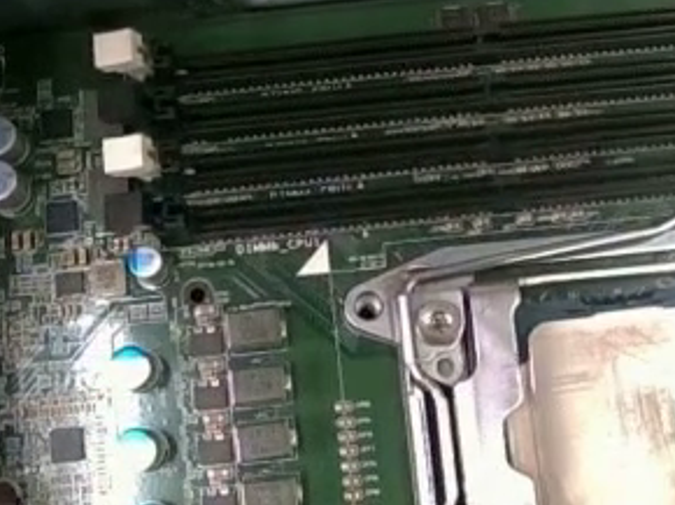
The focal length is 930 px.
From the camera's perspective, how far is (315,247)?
0.179 meters

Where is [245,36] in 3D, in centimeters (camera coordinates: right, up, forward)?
(-1.8, 4.3, 18.7)

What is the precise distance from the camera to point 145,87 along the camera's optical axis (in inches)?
6.85

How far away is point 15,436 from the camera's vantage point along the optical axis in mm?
172

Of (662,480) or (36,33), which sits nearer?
(662,480)

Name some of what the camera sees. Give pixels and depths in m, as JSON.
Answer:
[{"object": "grey-metal cpu cover", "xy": [462, 429], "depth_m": 0.167}]

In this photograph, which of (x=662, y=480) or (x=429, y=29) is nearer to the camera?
(x=662, y=480)

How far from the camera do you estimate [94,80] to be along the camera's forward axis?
0.186 meters

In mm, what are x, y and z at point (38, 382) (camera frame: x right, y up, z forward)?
(-57, -25, 174)

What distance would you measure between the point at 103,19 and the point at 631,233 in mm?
113

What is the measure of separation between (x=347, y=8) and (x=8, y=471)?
4.39 inches

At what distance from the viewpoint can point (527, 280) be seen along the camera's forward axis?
0.570 feet

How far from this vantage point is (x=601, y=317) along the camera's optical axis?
16.8 centimetres

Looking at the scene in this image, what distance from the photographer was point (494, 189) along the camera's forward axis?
0.589 ft

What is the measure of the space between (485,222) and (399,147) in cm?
2.2

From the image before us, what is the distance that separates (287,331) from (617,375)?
2.42 inches

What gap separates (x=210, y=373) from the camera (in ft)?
0.570
